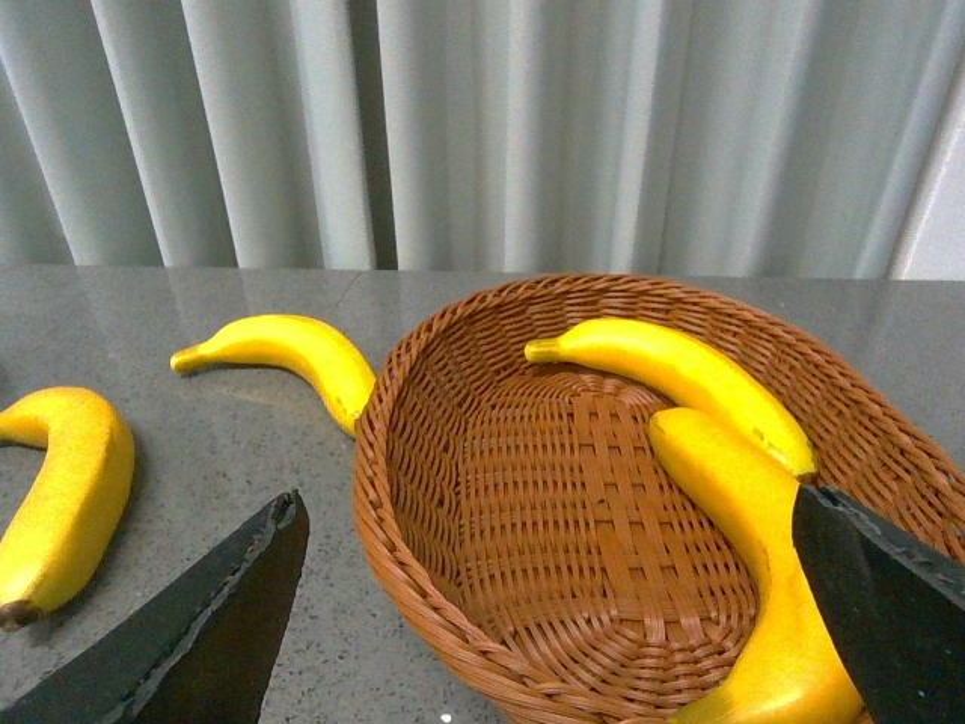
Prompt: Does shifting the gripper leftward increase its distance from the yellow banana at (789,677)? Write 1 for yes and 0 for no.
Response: 1

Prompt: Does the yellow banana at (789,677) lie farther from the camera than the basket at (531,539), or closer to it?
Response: Closer.

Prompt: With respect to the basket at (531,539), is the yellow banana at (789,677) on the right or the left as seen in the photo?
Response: Right.

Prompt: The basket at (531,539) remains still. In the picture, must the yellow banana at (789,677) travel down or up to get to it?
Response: Up.

